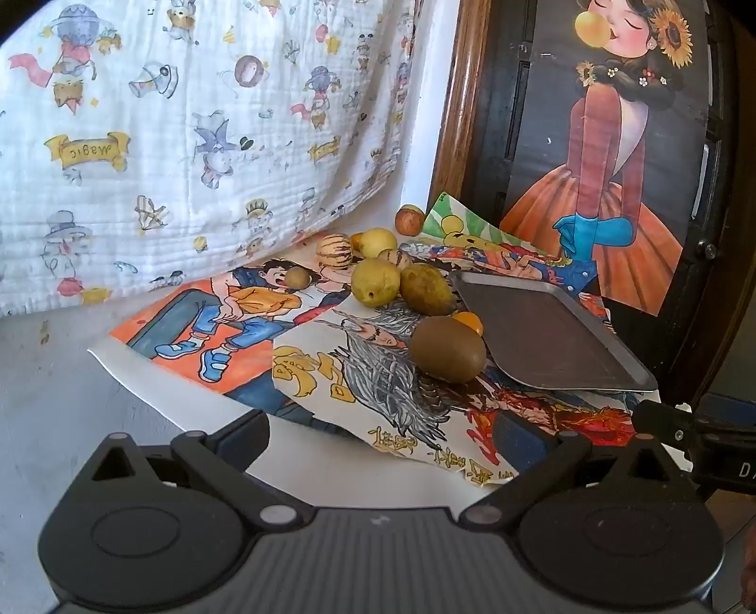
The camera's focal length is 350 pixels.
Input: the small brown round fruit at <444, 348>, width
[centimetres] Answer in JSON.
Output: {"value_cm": 6.4}
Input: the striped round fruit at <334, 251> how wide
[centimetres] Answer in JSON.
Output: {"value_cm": 5.1}
